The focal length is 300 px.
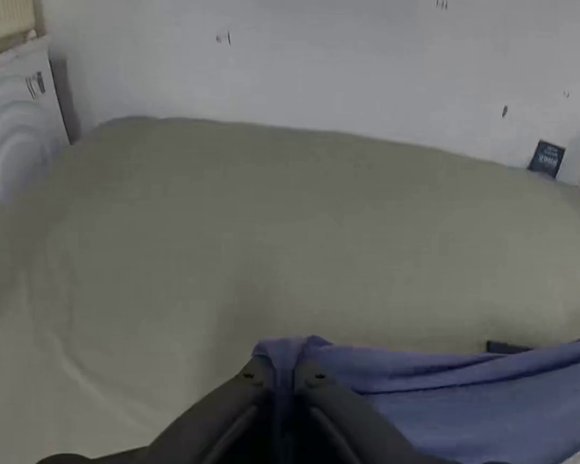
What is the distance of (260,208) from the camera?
59.8cm

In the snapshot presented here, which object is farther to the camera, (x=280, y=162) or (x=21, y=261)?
(x=280, y=162)

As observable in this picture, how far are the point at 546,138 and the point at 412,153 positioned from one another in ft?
2.142

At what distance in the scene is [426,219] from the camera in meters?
0.622

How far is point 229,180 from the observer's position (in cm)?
67.0

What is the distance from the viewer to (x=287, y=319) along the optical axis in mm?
417

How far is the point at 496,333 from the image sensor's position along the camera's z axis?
0.408m

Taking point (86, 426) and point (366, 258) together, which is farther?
point (366, 258)

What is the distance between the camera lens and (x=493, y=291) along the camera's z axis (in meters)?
0.477

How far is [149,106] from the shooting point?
95.0 centimetres

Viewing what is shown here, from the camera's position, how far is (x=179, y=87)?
0.906 meters

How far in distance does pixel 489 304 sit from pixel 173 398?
51.6 cm

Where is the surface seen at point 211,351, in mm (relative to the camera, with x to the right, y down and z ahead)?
(-102, 157, 370)

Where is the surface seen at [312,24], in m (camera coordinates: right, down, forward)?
(0.068, -0.611, 0.762)

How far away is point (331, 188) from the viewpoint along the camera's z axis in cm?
67.6

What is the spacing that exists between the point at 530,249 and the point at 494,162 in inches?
20.00

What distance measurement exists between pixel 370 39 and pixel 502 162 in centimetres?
70.1

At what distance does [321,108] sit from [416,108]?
32.0 cm

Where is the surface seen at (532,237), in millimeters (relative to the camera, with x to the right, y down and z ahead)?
(610, 14, 611)

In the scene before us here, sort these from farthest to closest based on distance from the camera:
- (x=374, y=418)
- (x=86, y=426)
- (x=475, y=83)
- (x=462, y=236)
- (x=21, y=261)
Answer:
(x=475, y=83)
(x=462, y=236)
(x=21, y=261)
(x=86, y=426)
(x=374, y=418)

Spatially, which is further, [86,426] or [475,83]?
[475,83]

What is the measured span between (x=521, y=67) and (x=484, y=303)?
87.8cm

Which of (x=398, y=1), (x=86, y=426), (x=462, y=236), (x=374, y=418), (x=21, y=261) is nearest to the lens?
(x=374, y=418)
